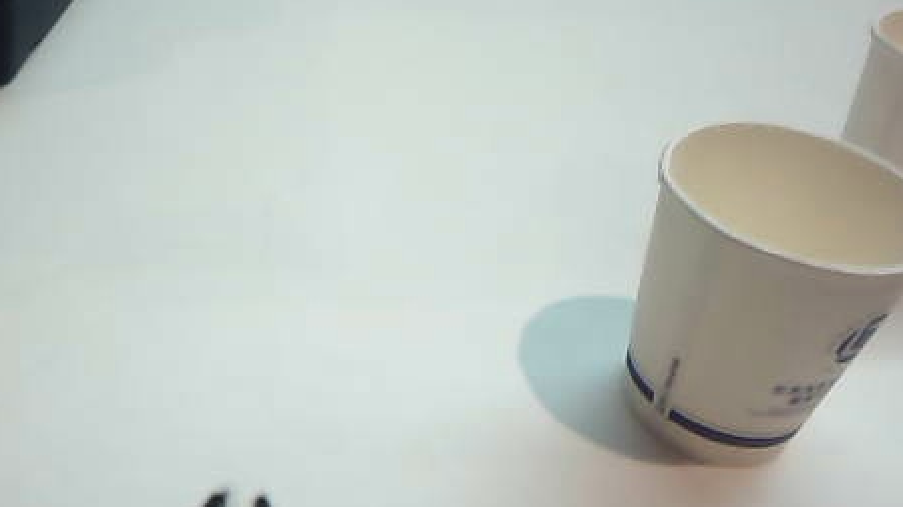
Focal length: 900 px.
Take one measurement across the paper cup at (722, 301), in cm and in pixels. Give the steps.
Physical span ≈ 10.2 cm
Opposite edges: (636, 408), (849, 146)
Span in the image = √((849 − 636)² + (408 − 146)²) = 338 px
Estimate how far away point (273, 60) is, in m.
0.47
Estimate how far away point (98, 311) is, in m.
0.31
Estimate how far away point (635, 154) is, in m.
0.43
